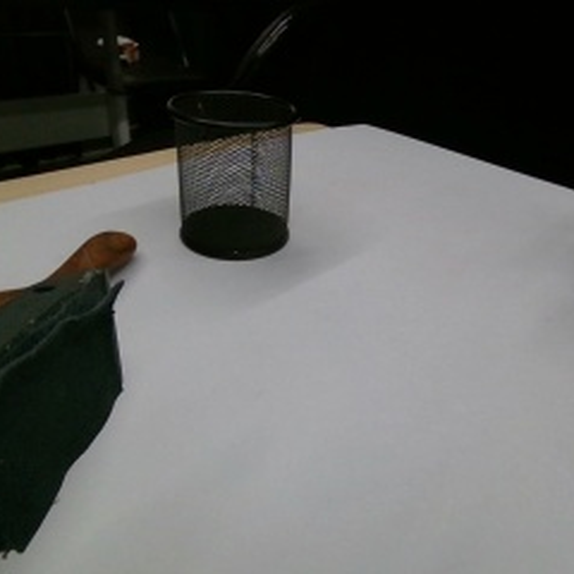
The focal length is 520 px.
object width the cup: 7 centimeters.
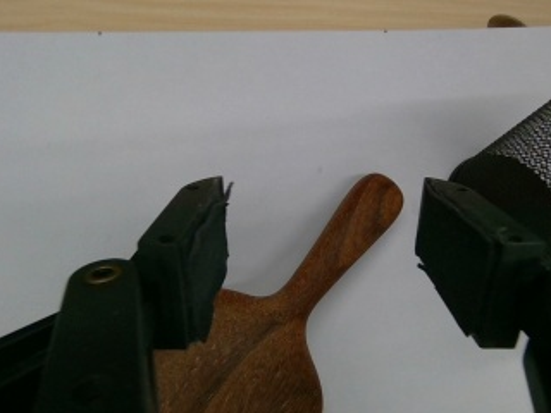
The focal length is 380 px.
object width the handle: 2 centimeters.
